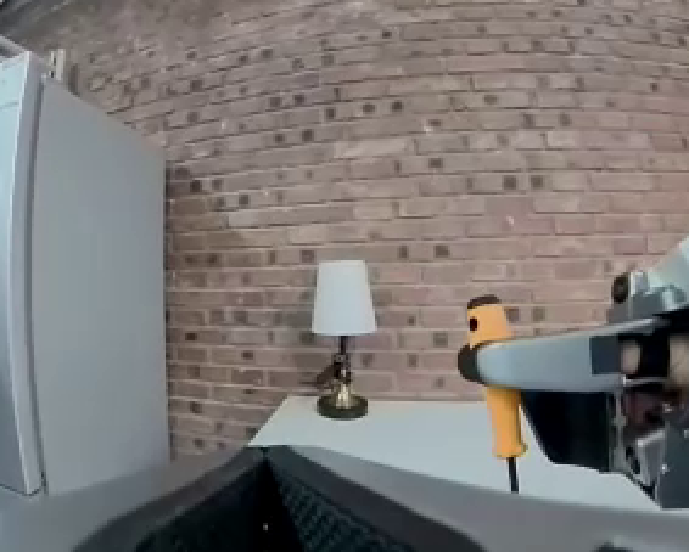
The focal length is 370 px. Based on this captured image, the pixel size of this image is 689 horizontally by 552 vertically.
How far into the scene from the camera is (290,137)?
1045 mm

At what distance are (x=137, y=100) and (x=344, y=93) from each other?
73.2 centimetres

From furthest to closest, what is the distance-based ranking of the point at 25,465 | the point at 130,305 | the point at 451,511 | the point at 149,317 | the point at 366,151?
the point at 366,151
the point at 149,317
the point at 130,305
the point at 25,465
the point at 451,511

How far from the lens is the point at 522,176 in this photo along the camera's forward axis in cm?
99.9

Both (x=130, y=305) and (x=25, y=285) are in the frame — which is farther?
(x=130, y=305)

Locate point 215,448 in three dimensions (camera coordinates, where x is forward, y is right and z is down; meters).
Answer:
(1.066, -0.396, 0.564)

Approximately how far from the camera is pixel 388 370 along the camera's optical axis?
3.376 ft

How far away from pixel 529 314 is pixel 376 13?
1.001 m

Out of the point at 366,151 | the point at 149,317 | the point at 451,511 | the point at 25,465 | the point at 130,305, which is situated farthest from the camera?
the point at 366,151

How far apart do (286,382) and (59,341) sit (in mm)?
635

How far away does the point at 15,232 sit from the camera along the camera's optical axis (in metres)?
0.475

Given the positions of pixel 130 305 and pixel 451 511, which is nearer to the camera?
pixel 451 511

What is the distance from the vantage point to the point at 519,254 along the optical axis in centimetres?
100.1

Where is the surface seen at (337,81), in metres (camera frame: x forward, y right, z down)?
(1.035, -0.005, -0.584)

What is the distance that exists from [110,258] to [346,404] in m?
0.689

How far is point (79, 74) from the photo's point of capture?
3.637 ft

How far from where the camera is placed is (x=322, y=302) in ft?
2.941

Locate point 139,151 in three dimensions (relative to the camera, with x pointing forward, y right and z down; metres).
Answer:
(0.867, -0.547, -0.346)

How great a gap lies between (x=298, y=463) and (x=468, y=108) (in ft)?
3.665

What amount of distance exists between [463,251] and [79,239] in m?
0.957

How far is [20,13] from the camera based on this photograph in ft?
3.766

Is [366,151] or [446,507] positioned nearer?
[446,507]

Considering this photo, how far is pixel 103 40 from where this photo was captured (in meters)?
1.100
